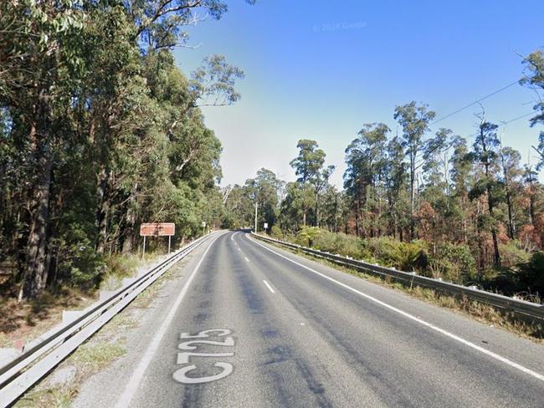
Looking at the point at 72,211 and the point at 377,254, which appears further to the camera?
the point at 377,254

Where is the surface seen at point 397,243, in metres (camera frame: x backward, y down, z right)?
(-16.94, 2.15, 6.77)

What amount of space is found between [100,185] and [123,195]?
563 cm

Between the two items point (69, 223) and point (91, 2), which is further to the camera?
point (69, 223)

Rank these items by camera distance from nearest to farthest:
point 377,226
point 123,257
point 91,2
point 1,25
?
point 1,25 < point 91,2 < point 123,257 < point 377,226

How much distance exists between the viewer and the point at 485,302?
762 centimetres

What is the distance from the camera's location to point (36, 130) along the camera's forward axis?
940 cm

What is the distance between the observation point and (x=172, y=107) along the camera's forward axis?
18.4m

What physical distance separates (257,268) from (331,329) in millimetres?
10015

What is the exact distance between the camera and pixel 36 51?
269 inches

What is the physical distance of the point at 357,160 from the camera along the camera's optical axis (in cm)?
4781

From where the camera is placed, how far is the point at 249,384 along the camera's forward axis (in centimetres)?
407

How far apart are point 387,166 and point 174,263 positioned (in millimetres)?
35339

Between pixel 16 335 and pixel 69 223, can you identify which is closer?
pixel 16 335

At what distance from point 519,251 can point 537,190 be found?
25376 millimetres

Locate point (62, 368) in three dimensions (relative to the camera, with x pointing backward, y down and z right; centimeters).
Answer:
(-435, 228, -291)

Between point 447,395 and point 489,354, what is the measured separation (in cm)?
189

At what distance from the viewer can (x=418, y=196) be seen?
171ft

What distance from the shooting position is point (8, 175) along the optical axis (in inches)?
363

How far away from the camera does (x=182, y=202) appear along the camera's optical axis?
78.6 feet

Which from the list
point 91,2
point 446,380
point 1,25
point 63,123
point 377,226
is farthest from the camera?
point 377,226

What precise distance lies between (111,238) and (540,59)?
2855 centimetres

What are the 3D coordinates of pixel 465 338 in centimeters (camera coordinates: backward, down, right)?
(-589, 253, 364)
